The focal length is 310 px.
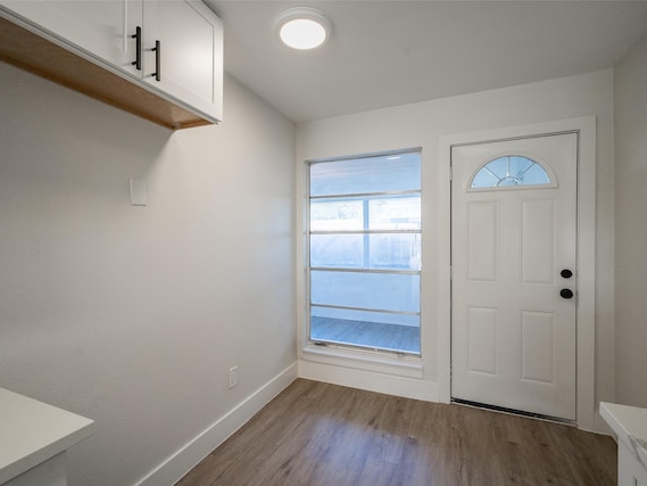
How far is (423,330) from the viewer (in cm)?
261

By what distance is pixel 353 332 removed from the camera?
2.94m

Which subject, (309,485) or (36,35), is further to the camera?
(309,485)

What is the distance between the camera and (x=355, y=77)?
7.15ft

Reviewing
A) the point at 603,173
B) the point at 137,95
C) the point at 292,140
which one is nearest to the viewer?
the point at 137,95

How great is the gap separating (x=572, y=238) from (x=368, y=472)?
6.83 feet

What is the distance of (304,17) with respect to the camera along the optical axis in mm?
1546

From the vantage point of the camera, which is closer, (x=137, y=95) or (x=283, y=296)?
(x=137, y=95)

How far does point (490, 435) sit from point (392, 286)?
4.08 ft

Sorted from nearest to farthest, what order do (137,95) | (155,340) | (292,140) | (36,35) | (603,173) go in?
1. (36,35)
2. (137,95)
3. (155,340)
4. (603,173)
5. (292,140)

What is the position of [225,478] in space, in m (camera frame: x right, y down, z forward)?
(-0.55, 1.31, 1.69)

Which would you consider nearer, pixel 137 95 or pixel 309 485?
pixel 137 95

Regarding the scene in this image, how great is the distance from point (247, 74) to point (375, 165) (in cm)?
133

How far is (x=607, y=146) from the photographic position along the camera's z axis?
214 centimetres

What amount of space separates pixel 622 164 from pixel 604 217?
0.36m

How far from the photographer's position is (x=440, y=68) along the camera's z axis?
6.84 feet

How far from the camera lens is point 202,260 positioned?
1.88 meters

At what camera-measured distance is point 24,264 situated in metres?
1.08

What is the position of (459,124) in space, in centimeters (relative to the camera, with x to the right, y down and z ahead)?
(109, -95, 249)

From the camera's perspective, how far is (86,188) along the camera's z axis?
127 cm

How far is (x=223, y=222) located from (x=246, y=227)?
24cm

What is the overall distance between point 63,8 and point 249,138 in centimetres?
145

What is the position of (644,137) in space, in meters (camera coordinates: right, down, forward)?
(1.83, -0.61, 1.80)
